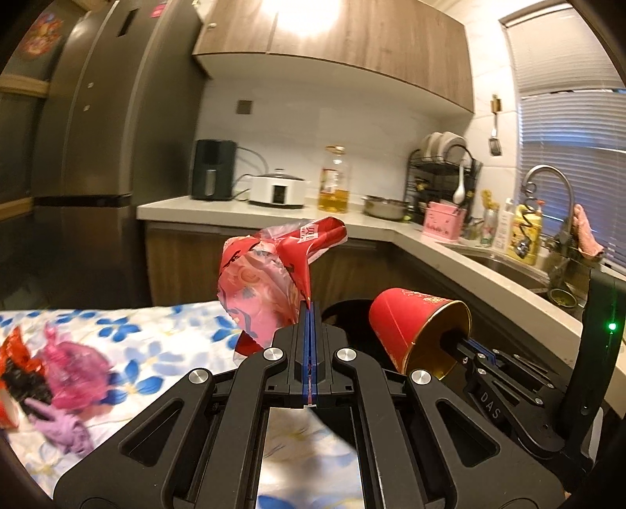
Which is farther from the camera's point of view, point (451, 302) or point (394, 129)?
point (394, 129)

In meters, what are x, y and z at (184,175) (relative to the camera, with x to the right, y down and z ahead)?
(-0.693, -0.407, 1.137)

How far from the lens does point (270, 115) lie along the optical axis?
3.981 feet

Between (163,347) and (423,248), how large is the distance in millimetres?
690

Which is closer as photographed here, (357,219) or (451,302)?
(451,302)

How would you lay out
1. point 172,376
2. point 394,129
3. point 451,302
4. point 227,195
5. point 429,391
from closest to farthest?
point 429,391, point 451,302, point 172,376, point 227,195, point 394,129

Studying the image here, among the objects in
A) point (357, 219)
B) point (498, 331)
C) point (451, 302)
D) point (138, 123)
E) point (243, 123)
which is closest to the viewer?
point (451, 302)

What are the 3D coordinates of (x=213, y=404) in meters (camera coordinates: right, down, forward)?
(-0.032, 0.052, 0.062)

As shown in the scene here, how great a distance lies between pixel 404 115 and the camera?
1.291 meters

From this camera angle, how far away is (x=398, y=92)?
1.054 metres

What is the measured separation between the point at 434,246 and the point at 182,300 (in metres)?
0.944

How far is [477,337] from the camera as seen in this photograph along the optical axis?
0.418m

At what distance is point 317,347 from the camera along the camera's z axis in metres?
0.089

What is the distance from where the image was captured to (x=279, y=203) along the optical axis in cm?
103.1

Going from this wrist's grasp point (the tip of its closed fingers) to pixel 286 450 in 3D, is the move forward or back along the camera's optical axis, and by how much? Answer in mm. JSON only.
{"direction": "forward", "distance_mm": 67}

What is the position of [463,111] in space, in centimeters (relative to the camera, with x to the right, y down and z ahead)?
(89.8, -81.0, 100.8)

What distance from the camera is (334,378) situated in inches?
2.93

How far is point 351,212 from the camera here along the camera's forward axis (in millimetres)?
1343

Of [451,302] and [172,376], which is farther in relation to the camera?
[172,376]

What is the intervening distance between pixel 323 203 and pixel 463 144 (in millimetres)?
831

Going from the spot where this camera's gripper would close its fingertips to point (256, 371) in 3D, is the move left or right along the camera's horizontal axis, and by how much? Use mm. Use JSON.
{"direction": "left", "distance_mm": 18}

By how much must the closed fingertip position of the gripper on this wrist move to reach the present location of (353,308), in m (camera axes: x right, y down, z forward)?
(0.083, 0.079, 0.315)

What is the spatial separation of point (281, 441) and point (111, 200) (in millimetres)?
858

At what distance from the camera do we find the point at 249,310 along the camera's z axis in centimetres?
13.7

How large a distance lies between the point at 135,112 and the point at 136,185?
10.81 inches

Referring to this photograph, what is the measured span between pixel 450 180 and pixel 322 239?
57.54 inches

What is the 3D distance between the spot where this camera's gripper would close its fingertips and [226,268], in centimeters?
5.9
